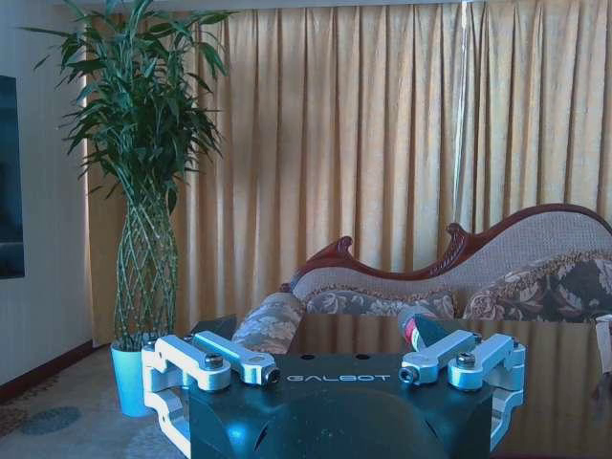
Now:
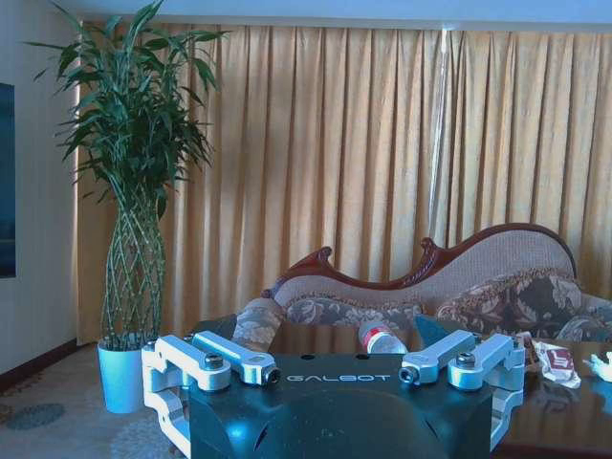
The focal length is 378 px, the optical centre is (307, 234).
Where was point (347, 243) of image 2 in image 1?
[367, 233]
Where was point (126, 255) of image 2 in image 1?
[137, 252]
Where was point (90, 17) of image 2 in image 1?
[93, 9]
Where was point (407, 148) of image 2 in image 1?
[428, 130]
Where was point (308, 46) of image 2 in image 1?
[319, 27]
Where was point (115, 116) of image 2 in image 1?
[119, 104]
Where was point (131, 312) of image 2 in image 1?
[144, 310]
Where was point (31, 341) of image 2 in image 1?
[45, 344]
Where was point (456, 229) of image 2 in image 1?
[483, 215]
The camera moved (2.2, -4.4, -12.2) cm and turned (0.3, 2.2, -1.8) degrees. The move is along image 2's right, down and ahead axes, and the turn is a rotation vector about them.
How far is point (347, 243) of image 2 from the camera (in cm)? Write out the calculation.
In image 1: (367, 233)
Lens distortion: small
Corrected for the turn = (367, 233) rotated by (-0.3, -2.2, 1.8) degrees = (352, 237)
Disparity in y = 237 - 243 = -6 px, too small to triangulate
Estimated depth: about 262.3 cm
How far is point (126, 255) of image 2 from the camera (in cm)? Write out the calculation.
In image 1: (137, 252)
Lens distortion: small
Corrected for the turn = (137, 252) rotated by (-0.3, -2.2, 1.8) degrees = (119, 249)
Disparity in x = 119 - 126 = -7 px, too small to triangulate
Estimated depth: about 197.4 cm
